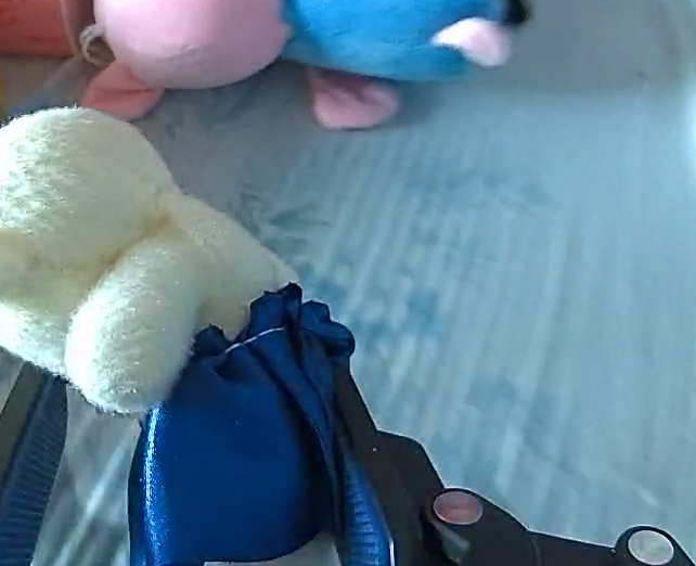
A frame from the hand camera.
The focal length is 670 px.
Say the depth of pixel (561, 512).
23.9 cm
How much farther off is pixel (597, 396) than pixel (501, 539)?
18.7 cm
For this photo, is pixel (322, 153) or pixel (640, 24) closer to the camera?
pixel (322, 153)
